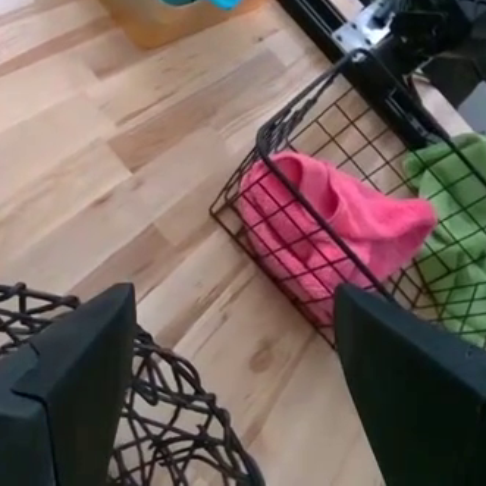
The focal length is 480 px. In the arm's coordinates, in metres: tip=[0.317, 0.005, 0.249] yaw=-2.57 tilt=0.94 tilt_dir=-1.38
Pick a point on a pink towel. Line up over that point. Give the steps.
Pink towel: pixel (381, 223)
Where the gripper would land: (33, 422)
Offset right in the picture ≈ 0.252 m
Offset up in the picture ≈ 0.166 m
Picture right, in the arm's axes = (cos(yaw), sin(yaw)) = (cos(-2.57), sin(-2.57)) = (-0.841, -0.541)
Picture up, in the arm's axes = (-sin(yaw), cos(yaw)) = (0.541, -0.841)
Move = offset right · picture right + offset up · picture up = 0.252 · (-0.841, -0.541) + 0.166 · (0.541, -0.841) = (-0.122, -0.276) m
Target = tip + move = (0.317, 0.005) + (-0.122, -0.276) = (0.195, -0.271) m
Distance to move = √((-0.122)² + (-0.276)²) = 0.302 m
Already lined up (within 0.02 m)? 0.302 ≥ 0.02, so no
